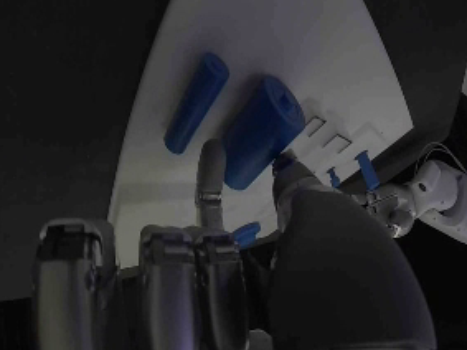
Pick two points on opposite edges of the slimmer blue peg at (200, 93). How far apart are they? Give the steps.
Real size ≈ 4.7 cm
Edge pixels: (169, 149), (220, 58)
Apparent size = √((220 − 169)² + (149 − 58)²) = 104 px
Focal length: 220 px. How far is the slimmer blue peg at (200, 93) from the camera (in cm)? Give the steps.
Depth = focal length × real size / apparent size = 220 × 4.7 / 104 = 9.9 cm
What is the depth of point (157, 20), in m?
0.07
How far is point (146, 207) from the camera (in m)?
0.17
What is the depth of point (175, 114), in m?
0.11
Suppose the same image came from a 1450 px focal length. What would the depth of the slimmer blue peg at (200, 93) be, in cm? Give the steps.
Depth = focal length × real size / apparent size = 1450 × 4.7 / 104 = 65.5 cm
